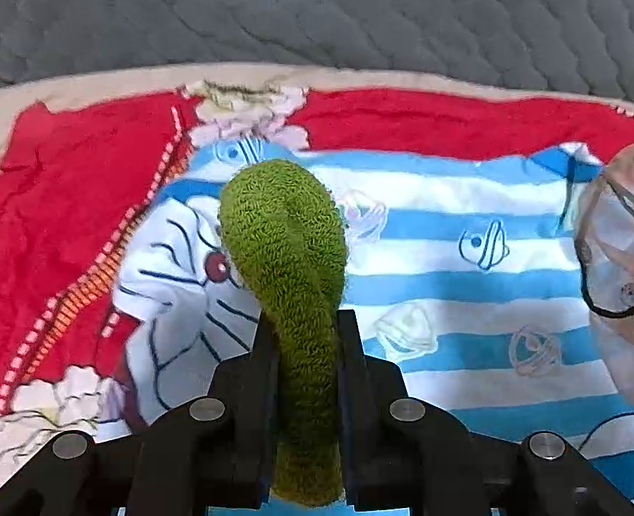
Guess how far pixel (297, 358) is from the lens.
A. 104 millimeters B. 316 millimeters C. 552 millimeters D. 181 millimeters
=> A
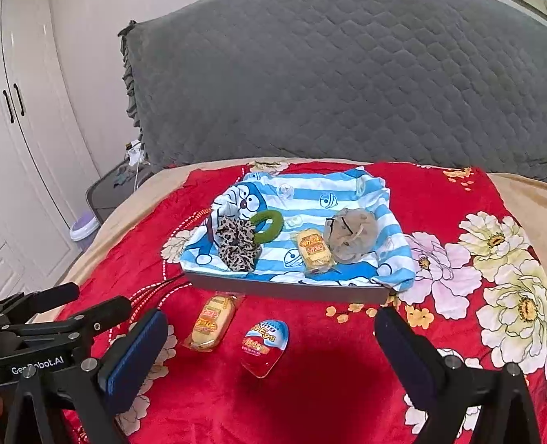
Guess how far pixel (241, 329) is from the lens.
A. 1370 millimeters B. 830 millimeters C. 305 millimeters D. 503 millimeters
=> C
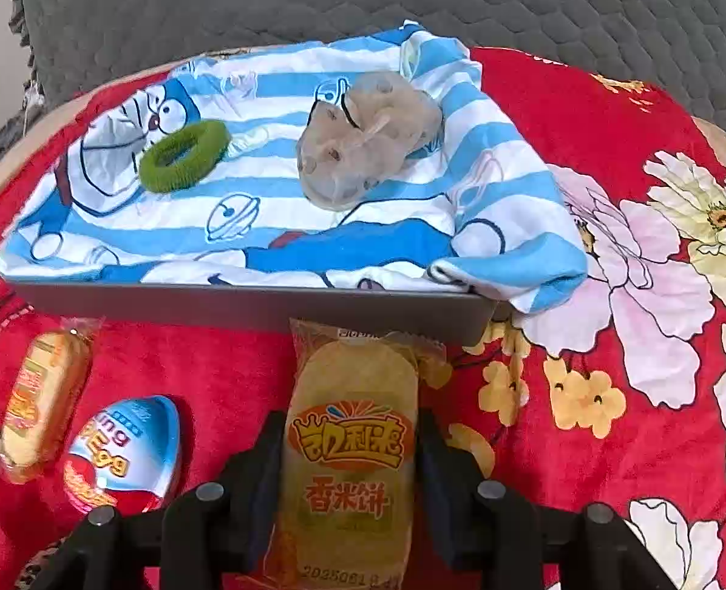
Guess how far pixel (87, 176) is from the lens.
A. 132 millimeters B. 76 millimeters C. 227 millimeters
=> C
